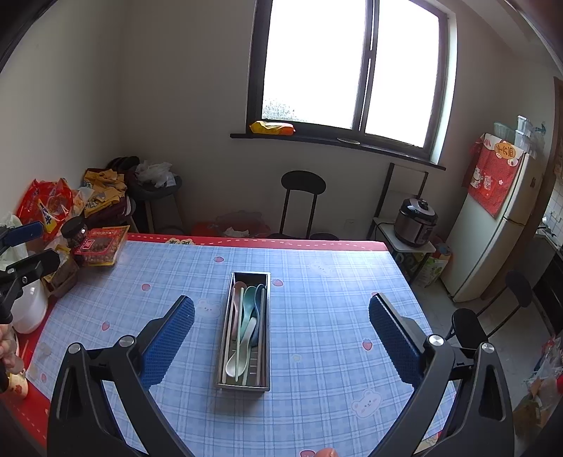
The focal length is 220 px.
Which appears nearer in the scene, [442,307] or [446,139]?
[446,139]

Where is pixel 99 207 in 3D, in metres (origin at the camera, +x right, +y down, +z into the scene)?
(-0.809, -0.117, 0.712)

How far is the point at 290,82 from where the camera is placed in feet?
3.588

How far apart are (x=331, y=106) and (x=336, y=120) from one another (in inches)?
4.09

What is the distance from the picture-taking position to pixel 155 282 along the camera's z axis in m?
0.501

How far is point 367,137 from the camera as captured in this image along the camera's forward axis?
131.5 cm

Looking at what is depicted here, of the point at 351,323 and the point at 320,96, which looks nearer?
the point at 351,323

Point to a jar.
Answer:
(76, 232)

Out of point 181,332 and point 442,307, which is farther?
point 442,307

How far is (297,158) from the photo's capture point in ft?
4.128

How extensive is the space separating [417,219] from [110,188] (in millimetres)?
1731

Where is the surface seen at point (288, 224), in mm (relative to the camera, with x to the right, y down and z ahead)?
(59, -60, 1505)

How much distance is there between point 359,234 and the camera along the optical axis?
64.34 inches

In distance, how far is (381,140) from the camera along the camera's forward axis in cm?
133.6

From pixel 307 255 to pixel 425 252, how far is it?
123.0 centimetres

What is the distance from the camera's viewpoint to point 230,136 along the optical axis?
3.735ft

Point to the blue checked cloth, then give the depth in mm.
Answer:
[334,316], 475 mm

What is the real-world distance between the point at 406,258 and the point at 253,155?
4.520ft

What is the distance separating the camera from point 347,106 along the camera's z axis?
1201 mm
